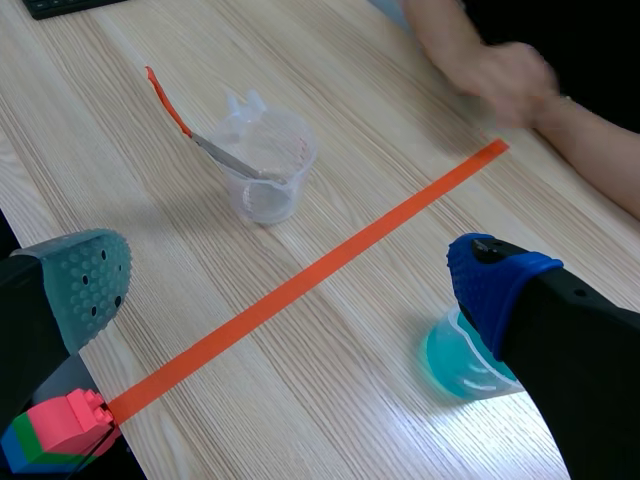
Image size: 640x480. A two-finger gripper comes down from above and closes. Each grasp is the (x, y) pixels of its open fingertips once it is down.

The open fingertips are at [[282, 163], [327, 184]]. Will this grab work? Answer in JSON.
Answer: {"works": true}

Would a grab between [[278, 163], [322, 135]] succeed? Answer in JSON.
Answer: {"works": true}

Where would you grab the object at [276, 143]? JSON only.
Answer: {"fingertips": [[213, 187], [261, 166]]}

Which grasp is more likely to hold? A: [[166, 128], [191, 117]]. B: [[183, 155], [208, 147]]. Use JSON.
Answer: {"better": "A", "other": "off_balance"}

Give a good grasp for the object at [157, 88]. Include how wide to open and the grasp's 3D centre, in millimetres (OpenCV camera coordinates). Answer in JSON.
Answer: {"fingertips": [[159, 115], [182, 108]], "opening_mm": 29, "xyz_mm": [-189, -155, 475]}

